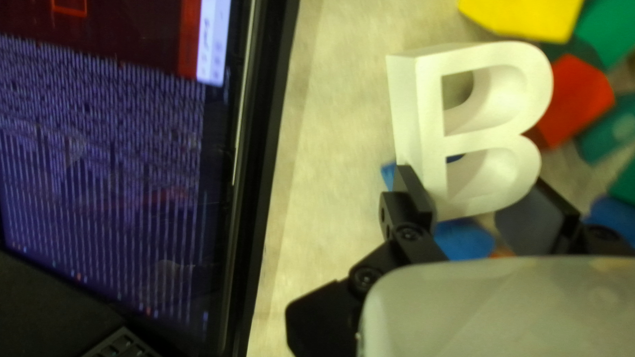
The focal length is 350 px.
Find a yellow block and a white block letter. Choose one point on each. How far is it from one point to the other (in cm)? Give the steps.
Yellow block: at (541, 20), depth ≈ 16.1 cm
White block letter: at (475, 185), depth ≈ 14.3 cm
Gap in the image plane ≈ 8.4 cm
Depth gap = 16.1 - 14.3 = 1.8 cm
Straight-line distance = √(gap in the image plane² + depth gap²) = √(8.4² + 1.8²) = 8.6 cm
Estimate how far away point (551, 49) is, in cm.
19.2
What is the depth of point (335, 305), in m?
0.099
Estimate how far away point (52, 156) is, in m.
0.232
